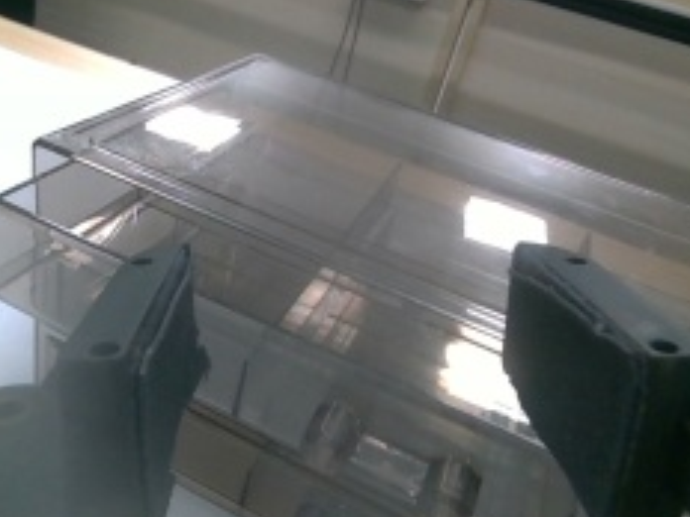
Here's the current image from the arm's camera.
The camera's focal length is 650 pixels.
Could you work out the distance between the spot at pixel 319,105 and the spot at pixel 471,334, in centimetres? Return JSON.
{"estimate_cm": 13.0}
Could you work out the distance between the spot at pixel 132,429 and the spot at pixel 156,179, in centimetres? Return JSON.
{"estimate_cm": 10.5}
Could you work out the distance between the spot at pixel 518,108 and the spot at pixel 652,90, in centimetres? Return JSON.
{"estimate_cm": 24.2}
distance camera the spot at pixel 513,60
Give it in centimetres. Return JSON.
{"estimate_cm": 132.1}
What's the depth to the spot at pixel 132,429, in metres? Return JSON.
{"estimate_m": 0.068}
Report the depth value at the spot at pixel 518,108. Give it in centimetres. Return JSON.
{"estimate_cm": 135.5}
